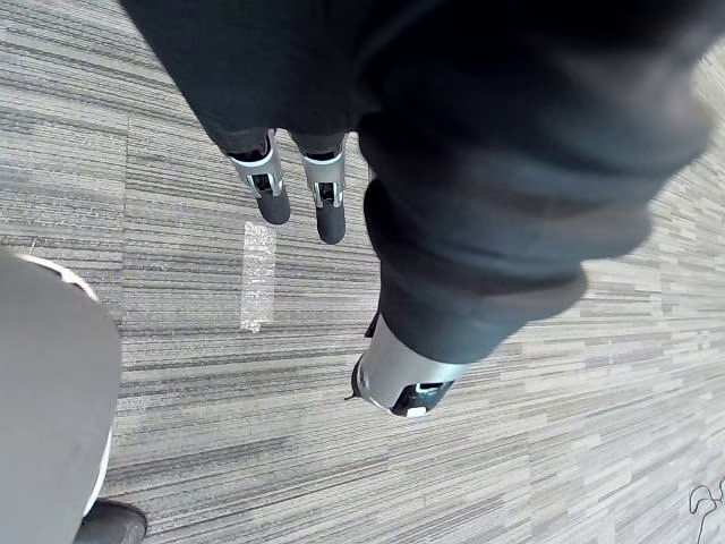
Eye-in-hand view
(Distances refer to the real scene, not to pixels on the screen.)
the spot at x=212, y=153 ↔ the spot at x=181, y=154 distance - 4 cm
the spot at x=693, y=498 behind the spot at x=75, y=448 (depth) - 140 cm
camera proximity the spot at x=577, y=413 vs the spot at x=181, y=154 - the spot at x=181, y=154
